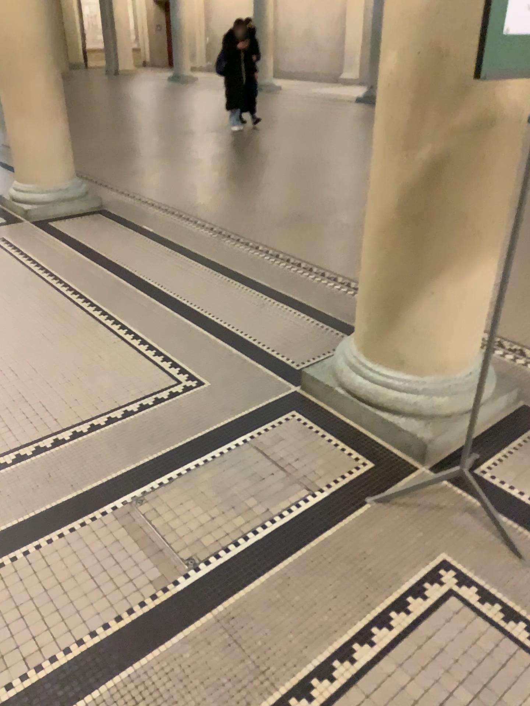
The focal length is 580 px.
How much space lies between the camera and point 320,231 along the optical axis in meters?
4.81

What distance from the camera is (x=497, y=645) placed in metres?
1.63

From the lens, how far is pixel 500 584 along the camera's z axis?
1.81 meters

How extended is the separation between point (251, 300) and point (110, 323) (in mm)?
890

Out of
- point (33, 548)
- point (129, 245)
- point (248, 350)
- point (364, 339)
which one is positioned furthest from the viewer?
point (129, 245)

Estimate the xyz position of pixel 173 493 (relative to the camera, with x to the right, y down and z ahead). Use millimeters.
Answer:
(-336, 555, 2180)

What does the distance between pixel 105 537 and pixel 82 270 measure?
8.61 feet

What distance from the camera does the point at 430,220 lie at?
6.91ft

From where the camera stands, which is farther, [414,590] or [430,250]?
[430,250]

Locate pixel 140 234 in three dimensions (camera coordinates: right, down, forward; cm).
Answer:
(-103, -93, 490)

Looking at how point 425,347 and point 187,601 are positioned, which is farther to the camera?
point 425,347

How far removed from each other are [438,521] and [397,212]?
3.66 ft

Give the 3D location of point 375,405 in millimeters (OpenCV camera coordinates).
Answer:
(473, 255, 2475)

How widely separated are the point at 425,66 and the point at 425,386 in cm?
119

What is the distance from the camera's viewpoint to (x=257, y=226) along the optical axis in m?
4.95

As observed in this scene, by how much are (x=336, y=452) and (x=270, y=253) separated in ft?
7.88

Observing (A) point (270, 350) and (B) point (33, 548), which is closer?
(B) point (33, 548)

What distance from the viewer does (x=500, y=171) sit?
2.02m

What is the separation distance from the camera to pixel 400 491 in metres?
2.17

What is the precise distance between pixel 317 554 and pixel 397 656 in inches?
15.8

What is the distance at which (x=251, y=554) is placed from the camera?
192cm

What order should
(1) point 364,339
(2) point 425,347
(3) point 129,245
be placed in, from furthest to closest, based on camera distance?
(3) point 129,245 → (1) point 364,339 → (2) point 425,347

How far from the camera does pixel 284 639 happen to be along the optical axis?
164 cm
